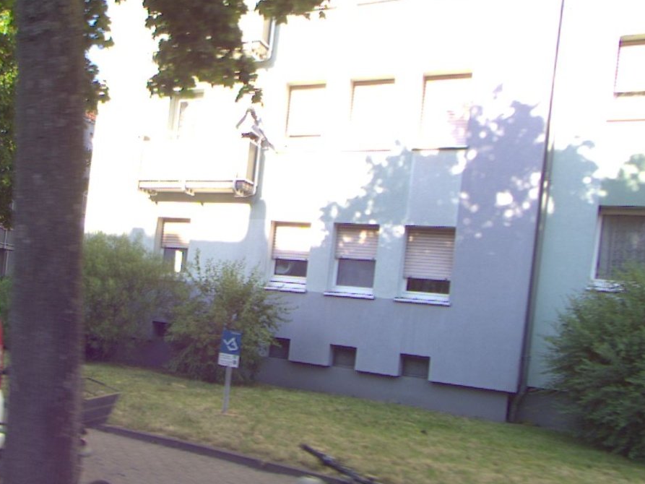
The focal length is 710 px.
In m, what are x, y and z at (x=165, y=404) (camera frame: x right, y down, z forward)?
(-2.07, 2.05, 9.11)

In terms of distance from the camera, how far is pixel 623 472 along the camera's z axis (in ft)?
29.1

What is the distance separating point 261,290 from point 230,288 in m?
0.69

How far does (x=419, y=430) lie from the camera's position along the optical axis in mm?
9962

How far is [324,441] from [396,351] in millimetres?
5703

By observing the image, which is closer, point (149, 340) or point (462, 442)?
point (462, 442)

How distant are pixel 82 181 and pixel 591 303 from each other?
9483 millimetres

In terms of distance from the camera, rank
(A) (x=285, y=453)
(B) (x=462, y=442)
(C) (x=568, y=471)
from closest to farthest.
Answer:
(A) (x=285, y=453)
(C) (x=568, y=471)
(B) (x=462, y=442)

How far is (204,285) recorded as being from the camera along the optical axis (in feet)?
49.9

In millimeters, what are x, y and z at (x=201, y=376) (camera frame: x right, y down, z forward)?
(-2188, 2346, 12687)

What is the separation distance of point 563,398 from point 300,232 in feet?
19.3

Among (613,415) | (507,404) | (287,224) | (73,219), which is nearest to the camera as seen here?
(73,219)

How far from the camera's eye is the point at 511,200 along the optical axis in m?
13.3

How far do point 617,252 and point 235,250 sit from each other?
6.92 metres

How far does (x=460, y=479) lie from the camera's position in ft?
23.7

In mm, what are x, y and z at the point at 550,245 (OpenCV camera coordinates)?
(3800, 115, 13400)

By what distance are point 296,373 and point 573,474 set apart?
271 inches

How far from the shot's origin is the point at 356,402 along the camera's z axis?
41.7ft

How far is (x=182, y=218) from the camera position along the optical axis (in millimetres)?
15643

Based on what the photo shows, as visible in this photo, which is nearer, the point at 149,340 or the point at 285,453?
the point at 285,453

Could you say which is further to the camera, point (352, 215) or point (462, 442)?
point (352, 215)

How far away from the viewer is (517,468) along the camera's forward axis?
8172 mm

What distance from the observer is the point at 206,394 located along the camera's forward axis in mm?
10702
